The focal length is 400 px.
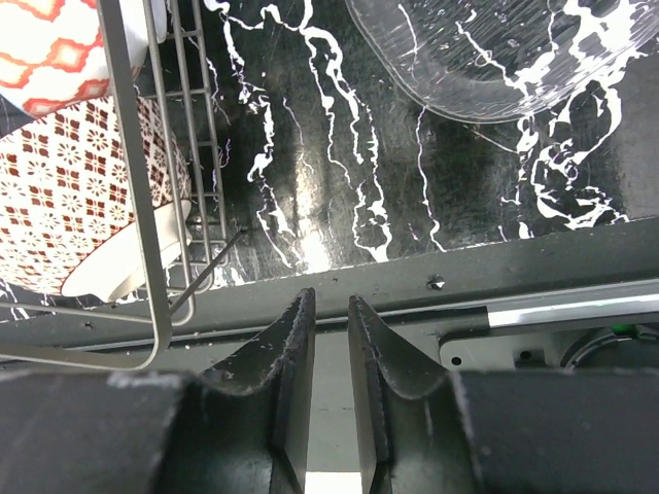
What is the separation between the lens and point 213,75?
0.821 ft

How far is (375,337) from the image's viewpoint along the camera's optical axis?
10.1 centimetres

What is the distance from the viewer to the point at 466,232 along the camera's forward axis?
9.31 inches

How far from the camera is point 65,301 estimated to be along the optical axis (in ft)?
1.126

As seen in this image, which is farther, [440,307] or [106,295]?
[440,307]

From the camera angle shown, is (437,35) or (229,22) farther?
(229,22)

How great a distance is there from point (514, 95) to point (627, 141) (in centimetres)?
6.1

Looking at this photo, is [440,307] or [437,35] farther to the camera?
[440,307]

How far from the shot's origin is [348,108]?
234 millimetres

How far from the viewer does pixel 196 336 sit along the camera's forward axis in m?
0.316

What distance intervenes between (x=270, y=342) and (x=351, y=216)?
164 millimetres

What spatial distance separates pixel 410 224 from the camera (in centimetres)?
24.4

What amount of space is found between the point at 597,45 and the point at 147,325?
348 millimetres

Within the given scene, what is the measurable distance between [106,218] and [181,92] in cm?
11.4

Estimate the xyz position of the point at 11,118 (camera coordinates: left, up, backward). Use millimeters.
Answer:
(134, 55, -166)

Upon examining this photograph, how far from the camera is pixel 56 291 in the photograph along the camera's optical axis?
0.183 metres

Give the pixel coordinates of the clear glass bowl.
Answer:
(483, 63)

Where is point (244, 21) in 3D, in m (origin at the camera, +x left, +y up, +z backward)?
(0.052, 0.136, -0.235)
